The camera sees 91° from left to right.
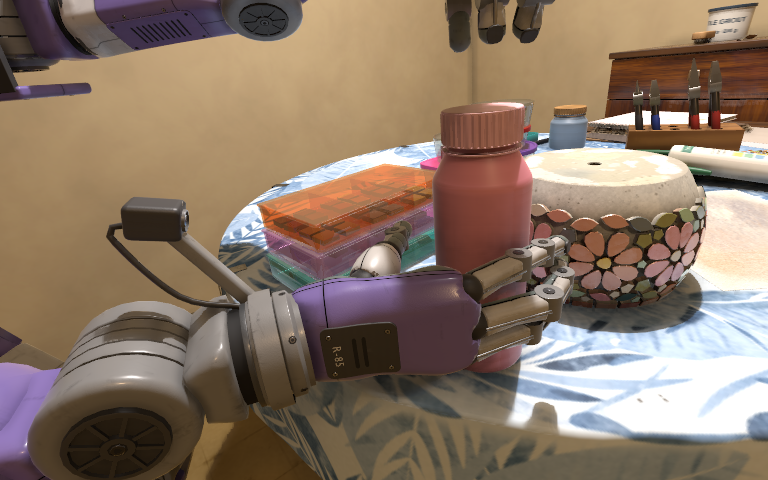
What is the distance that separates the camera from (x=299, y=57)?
1681 millimetres

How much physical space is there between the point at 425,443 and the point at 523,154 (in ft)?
2.02

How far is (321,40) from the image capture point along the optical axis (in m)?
1.72

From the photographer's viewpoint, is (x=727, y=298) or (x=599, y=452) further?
(x=727, y=298)

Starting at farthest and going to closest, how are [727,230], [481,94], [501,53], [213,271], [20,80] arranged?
1. [481,94]
2. [501,53]
3. [20,80]
4. [727,230]
5. [213,271]

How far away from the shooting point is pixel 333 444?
1.193ft

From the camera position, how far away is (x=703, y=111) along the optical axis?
1.15 meters

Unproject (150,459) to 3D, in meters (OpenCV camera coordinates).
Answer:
(-0.108, 0.101, 0.175)

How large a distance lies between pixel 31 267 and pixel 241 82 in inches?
40.05

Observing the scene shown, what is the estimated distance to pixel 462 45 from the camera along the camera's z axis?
273 millimetres

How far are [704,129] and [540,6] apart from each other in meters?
0.76

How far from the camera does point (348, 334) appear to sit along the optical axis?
0.643 ft

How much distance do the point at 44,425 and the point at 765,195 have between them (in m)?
0.84

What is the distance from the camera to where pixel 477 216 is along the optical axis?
9.79 inches

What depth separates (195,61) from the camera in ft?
4.76

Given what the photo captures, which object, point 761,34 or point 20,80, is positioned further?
point 761,34

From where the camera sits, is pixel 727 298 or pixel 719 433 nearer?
pixel 719 433

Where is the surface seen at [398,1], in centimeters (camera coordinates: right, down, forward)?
(7.2, -119.2, 189.5)

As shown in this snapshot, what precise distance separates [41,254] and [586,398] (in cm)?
172.1

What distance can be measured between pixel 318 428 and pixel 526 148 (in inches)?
26.01

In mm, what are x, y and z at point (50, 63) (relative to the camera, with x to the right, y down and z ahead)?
(-421, -223, 479)

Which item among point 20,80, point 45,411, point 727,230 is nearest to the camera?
point 45,411

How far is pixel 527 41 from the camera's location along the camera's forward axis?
7.64 inches
